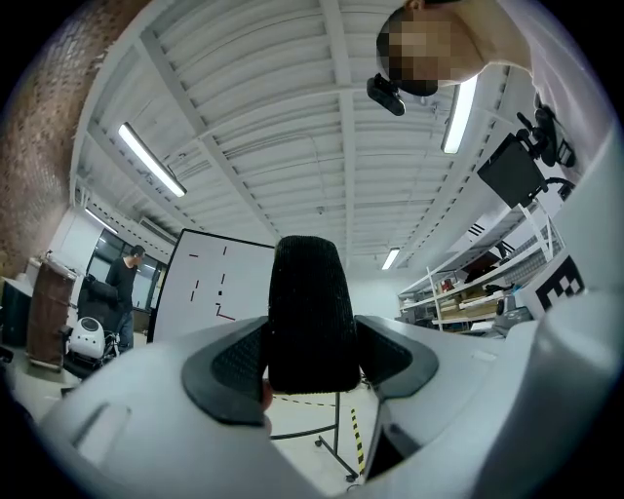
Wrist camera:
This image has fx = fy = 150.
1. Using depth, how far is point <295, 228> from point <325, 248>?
That's roughly 293.3 cm.
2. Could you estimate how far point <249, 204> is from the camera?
I'd say 210.1 cm.
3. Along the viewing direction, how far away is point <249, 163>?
167.8 cm.
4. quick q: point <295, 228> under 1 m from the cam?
No
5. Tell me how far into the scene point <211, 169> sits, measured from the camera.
Around 167.6 cm.
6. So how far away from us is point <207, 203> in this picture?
Roughly 226.4 cm.
